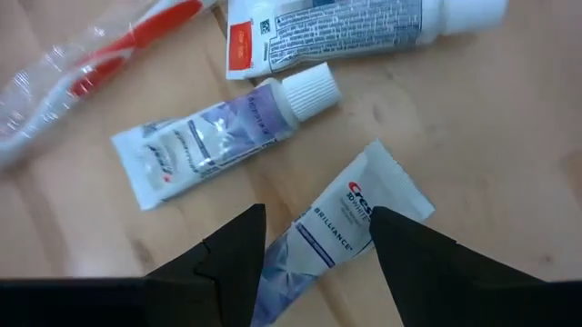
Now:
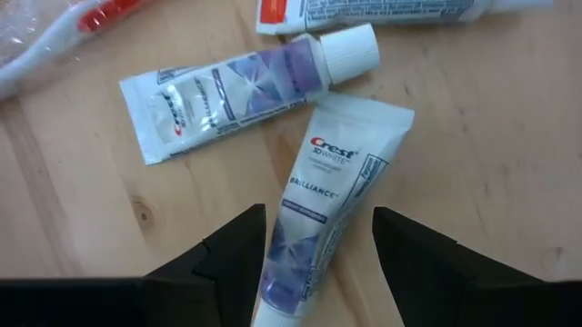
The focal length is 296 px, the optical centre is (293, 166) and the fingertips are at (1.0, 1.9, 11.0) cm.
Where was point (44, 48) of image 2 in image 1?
[41, 118]
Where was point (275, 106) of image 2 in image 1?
[248, 148]
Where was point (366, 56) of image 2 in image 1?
[326, 94]
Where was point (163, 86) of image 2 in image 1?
[148, 139]
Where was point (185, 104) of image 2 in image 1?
[169, 154]
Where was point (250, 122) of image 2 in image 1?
[229, 164]
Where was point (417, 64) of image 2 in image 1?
[382, 88]
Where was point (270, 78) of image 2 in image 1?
[239, 124]
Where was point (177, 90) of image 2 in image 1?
[161, 142]
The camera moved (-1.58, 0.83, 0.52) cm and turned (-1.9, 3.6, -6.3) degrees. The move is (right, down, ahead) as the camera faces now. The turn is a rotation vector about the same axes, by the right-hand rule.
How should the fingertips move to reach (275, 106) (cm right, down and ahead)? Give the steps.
In image 1: (248, 148)
Lens distortion: small
Without the rotation = (248, 148) rotated by (1.9, -3.6, 6.3) degrees = (231, 132)
Disparity in x = 231 - 275 = -44 px
Pixels from centre = 231 - 293 = -62 px
Depth = (focal length * move right - pixels from centre * move ahead) / disparity = (296 * (-1.58) - (-62) * 0.52) / (-44) = (-467.68 - (-32.24)) / (-44) = -435.44 / (-44) = 9.9 cm
Right of the camera = (x - centre x) * depth / focal length = (275 - 293) * 9.9 / 296 = -0.6 cm
Down from the camera = (y - centre y) * depth / focal length = (106 - 166) * 9.9 / 296 = -2.0 cm
From the fingertips = (right, down, depth) - fingertips = (-0.6, -2.0, 9.9) - (1.0, 1.9, 11.0) = (-1.6, -3.9, -1.1) cm
Between the fingers? no
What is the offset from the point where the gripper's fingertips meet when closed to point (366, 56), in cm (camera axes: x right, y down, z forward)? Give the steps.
In image 1: (326, 94)
Lens distortion: small
Without the rotation = (326, 94) rotated by (1.9, -3.6, 6.3) degrees = (316, 87)
Disparity in x = 316 - 366 = -50 px
Pixels from centre = 316 - 293 = 23 px
Depth = (focal length * move right - pixels from centre * move ahead) / disparity = (296 * (-1.58) - 23 * 0.52) / (-50) = (-467.68 - 11.96) / (-50) = -479.64 / (-50) = 9.6 cm
Right of the camera = (x - centre x) * depth / focal length = (366 - 293) * 9.6 / 296 = 2.4 cm
Down from the camera = (y - centre y) * depth / focal length = (56 - 166) * 9.6 / 296 = -3.6 cm
From the fingertips = (right, down, depth) - fingertips = (2.4, -3.6, 9.6) - (1.0, 1.9, 11.0) = (1.4, -5.5, -1.4) cm
Between the fingers? no
